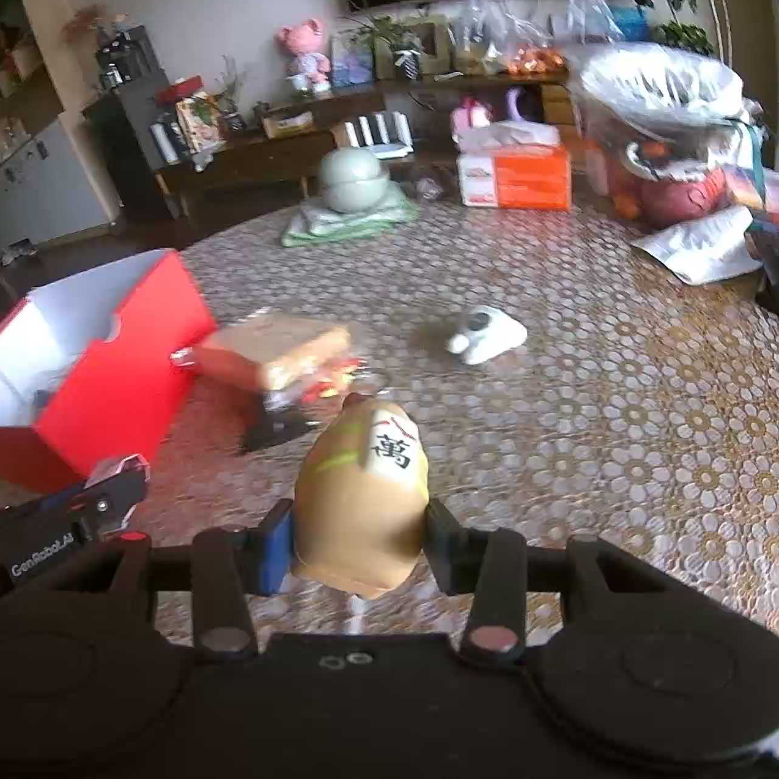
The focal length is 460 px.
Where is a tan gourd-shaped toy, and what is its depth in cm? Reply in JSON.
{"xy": [362, 485], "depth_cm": 11.7}
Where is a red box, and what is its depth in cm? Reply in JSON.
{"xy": [93, 358], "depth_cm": 28.2}
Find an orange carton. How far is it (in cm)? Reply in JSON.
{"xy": [531, 175], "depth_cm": 43.6}
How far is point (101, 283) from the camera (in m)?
0.408
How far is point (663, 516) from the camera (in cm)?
20.9
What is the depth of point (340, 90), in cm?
160.2
